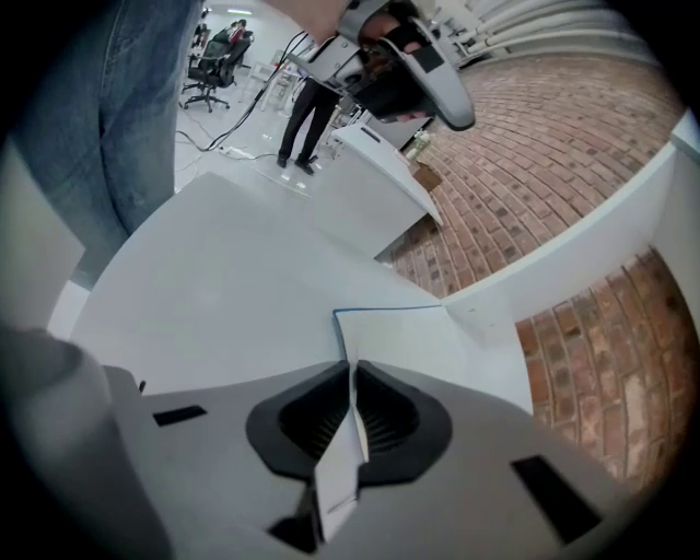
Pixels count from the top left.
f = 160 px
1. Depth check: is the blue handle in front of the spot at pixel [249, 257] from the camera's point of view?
not in the image
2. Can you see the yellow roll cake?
no
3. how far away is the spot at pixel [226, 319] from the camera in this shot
~91 mm
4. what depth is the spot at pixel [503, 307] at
~238 mm
